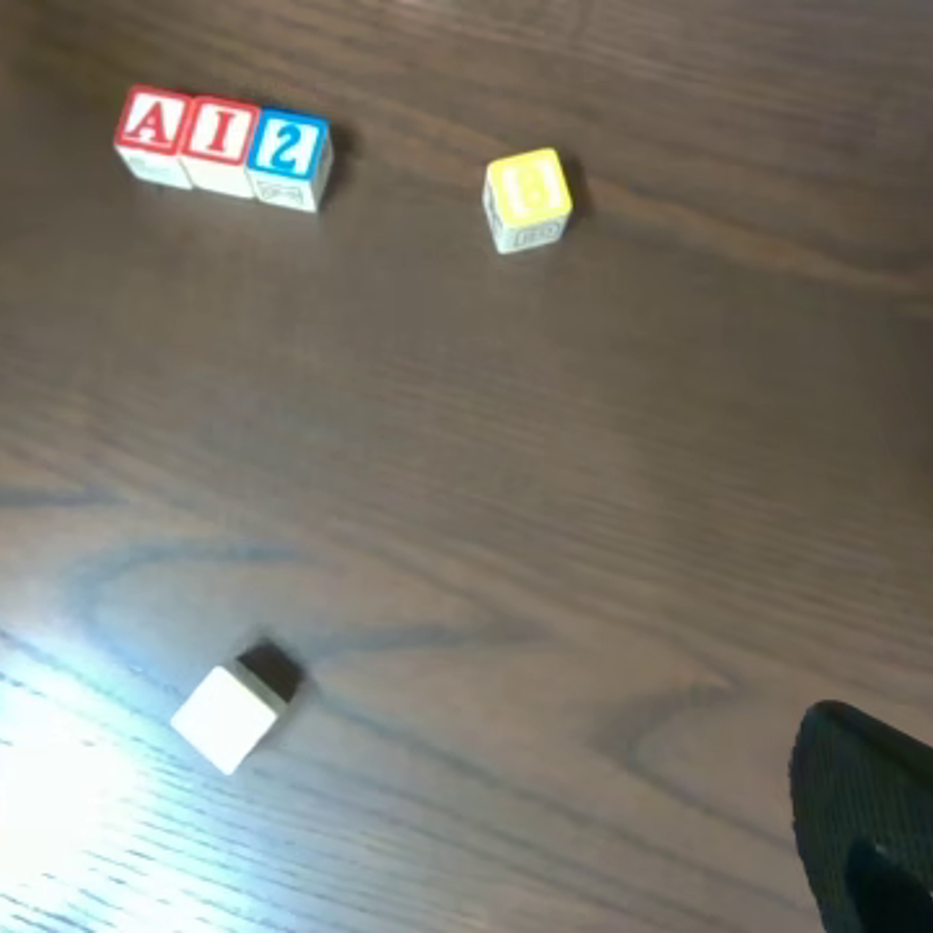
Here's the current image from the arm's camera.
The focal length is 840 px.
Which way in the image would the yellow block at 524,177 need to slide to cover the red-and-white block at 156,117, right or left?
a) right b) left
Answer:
b
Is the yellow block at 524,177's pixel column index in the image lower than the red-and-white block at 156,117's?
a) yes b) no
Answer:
b
